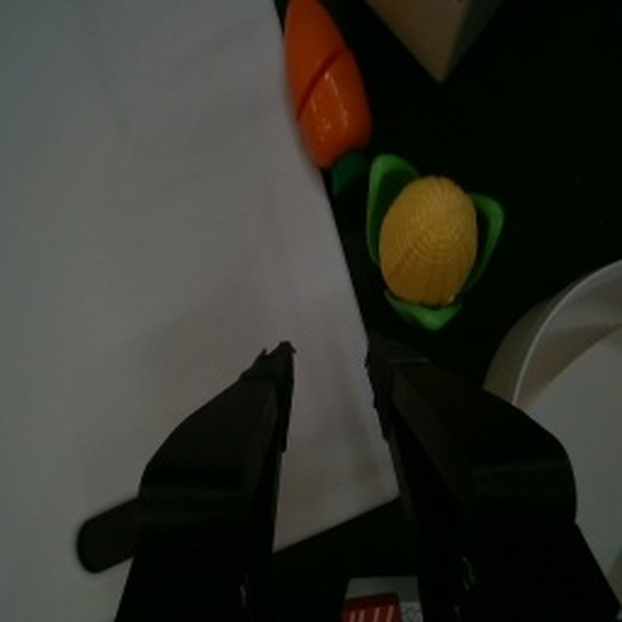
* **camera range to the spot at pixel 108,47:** 237 millimetres
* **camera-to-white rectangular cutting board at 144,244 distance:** 223 millimetres
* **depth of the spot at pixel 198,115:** 228 millimetres
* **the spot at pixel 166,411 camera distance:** 213 millimetres
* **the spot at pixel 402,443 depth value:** 119 millimetres
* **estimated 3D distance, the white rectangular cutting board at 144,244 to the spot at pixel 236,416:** 161 millimetres
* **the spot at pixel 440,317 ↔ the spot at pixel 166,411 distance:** 152 millimetres
